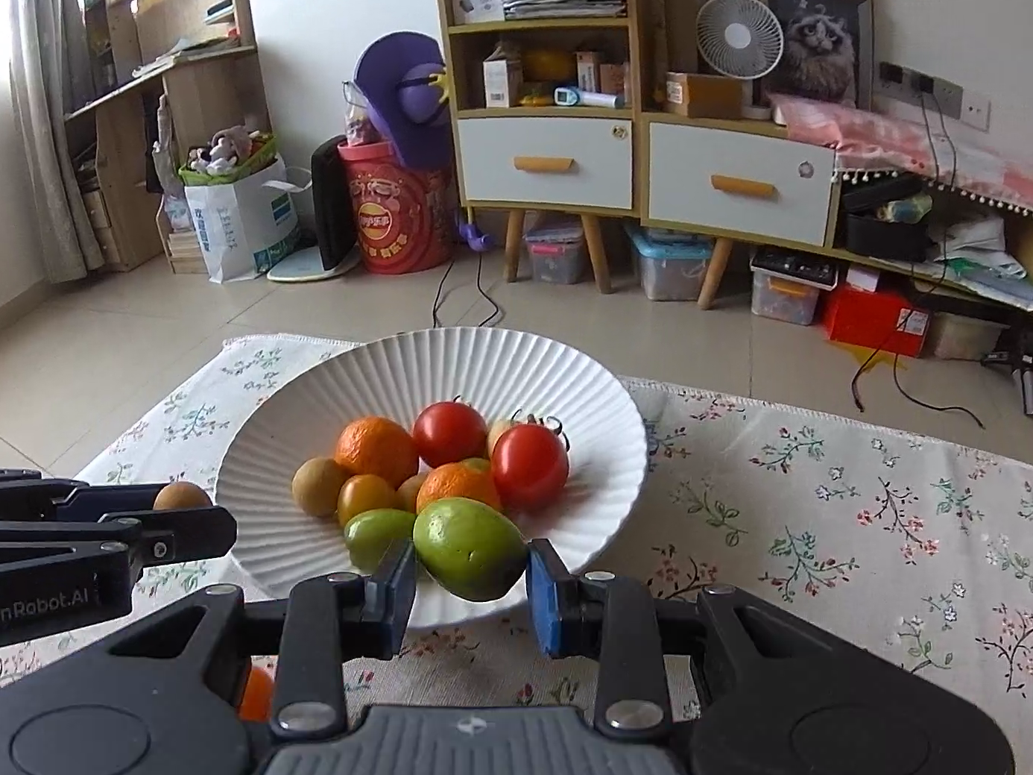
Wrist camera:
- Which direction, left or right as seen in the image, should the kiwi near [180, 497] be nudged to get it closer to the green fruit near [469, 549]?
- right
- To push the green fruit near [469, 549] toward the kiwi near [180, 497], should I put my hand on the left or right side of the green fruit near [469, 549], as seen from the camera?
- right
